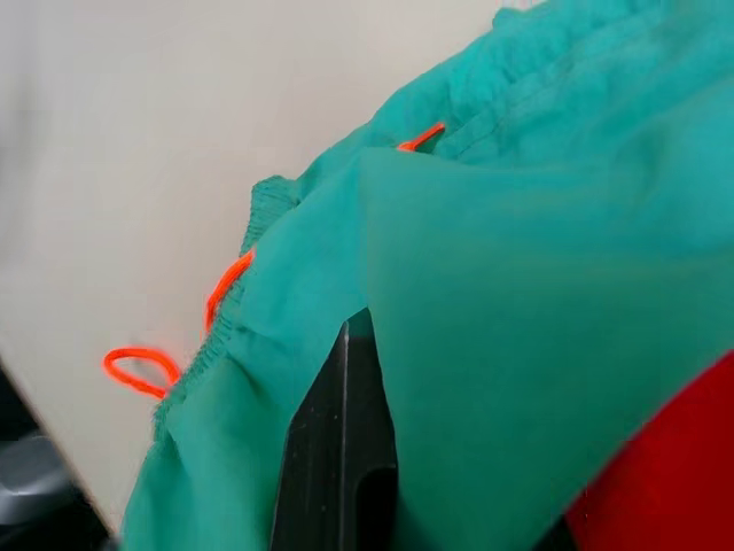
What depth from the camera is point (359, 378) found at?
0.222 feet

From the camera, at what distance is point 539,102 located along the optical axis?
14.0cm

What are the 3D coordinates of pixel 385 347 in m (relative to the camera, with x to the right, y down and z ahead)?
(0.003, 0.012, 0.073)

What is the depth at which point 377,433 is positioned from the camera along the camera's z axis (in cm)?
6.1

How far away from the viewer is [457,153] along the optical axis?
0.147 meters

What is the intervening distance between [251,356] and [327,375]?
0.059m

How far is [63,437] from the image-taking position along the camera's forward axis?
279mm

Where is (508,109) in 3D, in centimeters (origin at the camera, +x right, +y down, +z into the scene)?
(4.6, -5.2, 14.5)

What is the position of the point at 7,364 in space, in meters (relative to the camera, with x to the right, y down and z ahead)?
(-0.255, 0.066, 0.315)

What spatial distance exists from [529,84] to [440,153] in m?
0.036

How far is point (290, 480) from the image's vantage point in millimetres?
61

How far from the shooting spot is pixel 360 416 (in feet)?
0.206

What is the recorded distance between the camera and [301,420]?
6.6 centimetres

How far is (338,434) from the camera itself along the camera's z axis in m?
0.061
